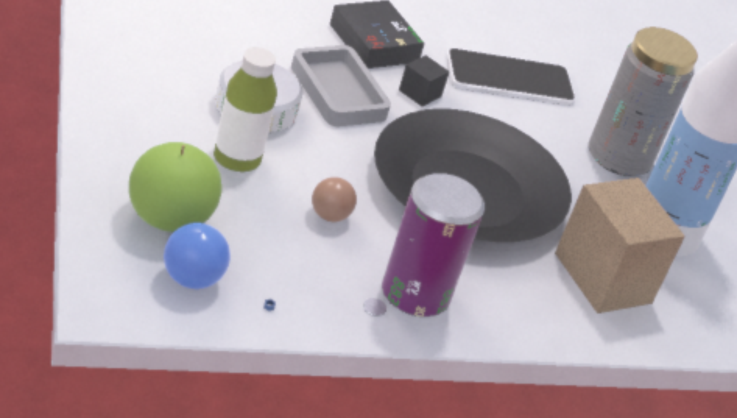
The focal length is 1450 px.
Find the distance between the bottle seen at (246, 113) and the camera. Give it in feet. Digits only.
4.5
Tell me the distance from the camera to the spot at (482, 350). Give it in feet. Digits only.
4.3
Give me the depth of the can seen at (432, 244). Give it in feet. Digits only.
4.1
Tell me how far into the scene the ball seen at (197, 256) sits, measured from the camera. Give it in feet. Digits only.
4.1
Give me the range from the camera to the spot at (172, 240). Give it in feet. Digits only.
4.1
